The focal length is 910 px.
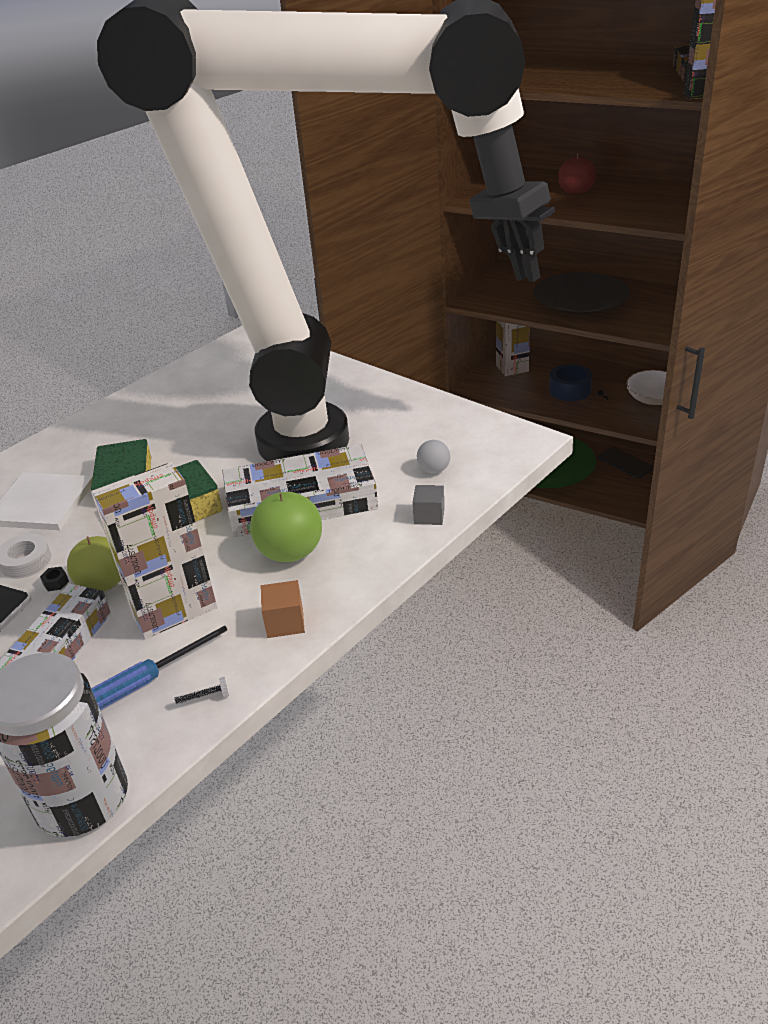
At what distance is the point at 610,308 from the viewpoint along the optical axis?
6.926 feet

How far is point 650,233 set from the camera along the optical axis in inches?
72.17

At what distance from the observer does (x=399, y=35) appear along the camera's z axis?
2.984ft

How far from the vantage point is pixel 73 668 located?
28.62 inches

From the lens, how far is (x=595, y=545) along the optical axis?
222.3cm

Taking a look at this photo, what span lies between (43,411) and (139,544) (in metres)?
2.249

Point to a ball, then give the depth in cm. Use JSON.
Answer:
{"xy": [433, 456], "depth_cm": 113.0}

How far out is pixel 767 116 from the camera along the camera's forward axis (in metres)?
1.431

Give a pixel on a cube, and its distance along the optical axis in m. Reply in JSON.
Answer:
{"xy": [428, 504], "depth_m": 1.058}

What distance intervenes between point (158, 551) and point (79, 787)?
253 mm

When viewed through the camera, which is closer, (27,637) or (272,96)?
(27,637)

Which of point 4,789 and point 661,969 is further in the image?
point 661,969

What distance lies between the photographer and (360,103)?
175.6cm

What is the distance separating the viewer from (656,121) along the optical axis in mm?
1993

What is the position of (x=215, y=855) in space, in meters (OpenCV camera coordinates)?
(-0.303, 0.617, 1.631)

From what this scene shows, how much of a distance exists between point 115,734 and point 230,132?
5.230 meters

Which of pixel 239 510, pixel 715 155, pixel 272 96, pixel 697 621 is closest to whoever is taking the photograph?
pixel 239 510

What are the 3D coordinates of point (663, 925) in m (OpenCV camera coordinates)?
(0.453, 0.671, 1.472)

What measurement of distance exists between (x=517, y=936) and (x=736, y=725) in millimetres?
620
